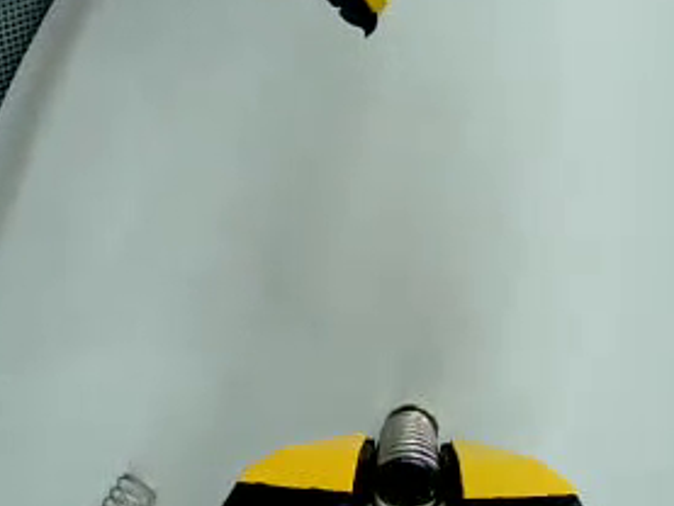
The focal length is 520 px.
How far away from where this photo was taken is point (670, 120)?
155mm

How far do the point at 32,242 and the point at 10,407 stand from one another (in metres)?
0.07

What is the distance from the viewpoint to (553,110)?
0.16 metres

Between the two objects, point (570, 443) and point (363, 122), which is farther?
point (363, 122)

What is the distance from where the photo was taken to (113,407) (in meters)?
0.18

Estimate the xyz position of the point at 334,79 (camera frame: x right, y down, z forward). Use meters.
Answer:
(-0.002, -0.062, 0.177)

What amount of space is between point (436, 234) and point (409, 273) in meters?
0.01

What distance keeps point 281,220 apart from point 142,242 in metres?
0.05

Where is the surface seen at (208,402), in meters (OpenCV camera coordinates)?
(-0.045, 0.052, 0.170)

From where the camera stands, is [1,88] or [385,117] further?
[1,88]

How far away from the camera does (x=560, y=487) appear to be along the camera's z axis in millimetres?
81

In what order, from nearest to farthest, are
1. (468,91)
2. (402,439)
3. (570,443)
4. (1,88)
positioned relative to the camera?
1. (402,439)
2. (570,443)
3. (468,91)
4. (1,88)

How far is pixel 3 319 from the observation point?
7.46 inches

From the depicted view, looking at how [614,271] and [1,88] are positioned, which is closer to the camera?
[614,271]

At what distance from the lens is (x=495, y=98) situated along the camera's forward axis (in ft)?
0.55

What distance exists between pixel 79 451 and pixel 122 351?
49mm

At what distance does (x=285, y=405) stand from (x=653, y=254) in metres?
0.13

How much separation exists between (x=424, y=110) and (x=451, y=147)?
1.6 centimetres

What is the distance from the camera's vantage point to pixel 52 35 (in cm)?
20.5

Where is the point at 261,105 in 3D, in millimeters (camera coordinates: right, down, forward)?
(-28, -53, 181)

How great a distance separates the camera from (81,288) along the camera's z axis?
0.18 meters

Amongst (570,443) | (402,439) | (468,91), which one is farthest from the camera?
(468,91)

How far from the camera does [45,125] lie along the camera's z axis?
0.649ft
